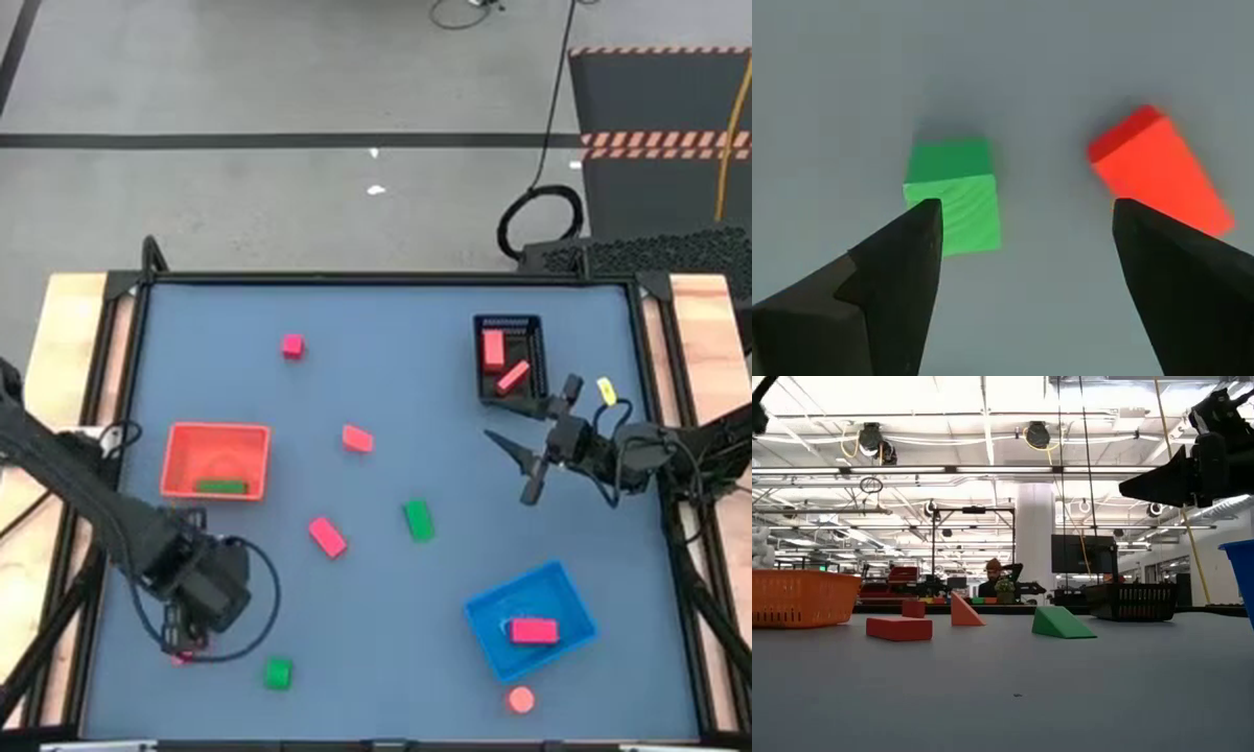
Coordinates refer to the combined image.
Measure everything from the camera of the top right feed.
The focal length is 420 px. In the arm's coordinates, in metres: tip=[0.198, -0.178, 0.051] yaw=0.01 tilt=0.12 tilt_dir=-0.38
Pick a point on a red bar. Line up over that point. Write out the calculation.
Red bar: pixel (1161, 172)
Spot straight below the gripper: (994, 126)
Gap right in the image ≈ 0.066 m
Gap up in the image ≈ -0.017 m
Image right, in the arm's axes = (cos(yaw), sin(yaw)) = (cos(0.01), sin(0.01)) = (1.000, 0.010)
Image up, in the arm's axes = (-sin(yaw), cos(yaw)) = (-0.010, 1.000)
Move = gap right · image right + gap up · image up = 0.066 · (1.000, 0.010) + (-0.017) · (-0.010, 1.000) = (0.066, -0.016) m
Goal = tip + move = (0.198, -0.178) + (0.066, -0.016) = (0.264, -0.194) m
Length of the move = √(0.066² + (-0.016)²) = 0.068 m
Lined up before the move (within 0.02 m)? 0.068 ≥ 0.02, so no
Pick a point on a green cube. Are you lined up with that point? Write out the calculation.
Green cube: pixel (951, 193)
Spot straight below the gripper: (994, 126)
Gap right in the image ≈ -0.018 m
Gap up in the image ≈ -0.014 m
Image right, in the arm's axes = (cos(yaw), sin(yaw)) = (cos(0.01), sin(0.01)) = (1.000, 0.010)
Image up, in the arm's axes = (-sin(yaw), cos(yaw)) = (-0.010, 1.000)
Move = gap right · image right + gap up · image up = -0.018 · (1.000, 0.010) + (-0.014) · (-0.010, 1.000) = (-0.018, -0.014) m
Goal = tip + move = (0.198, -0.178) + (-0.018, -0.014) = (0.180, -0.192) m
Length of the move = √((-0.018)² + (-0.014)²) = 0.023 m
Lined up (within 0.02 m)? 0.023 ≥ 0.02, so no
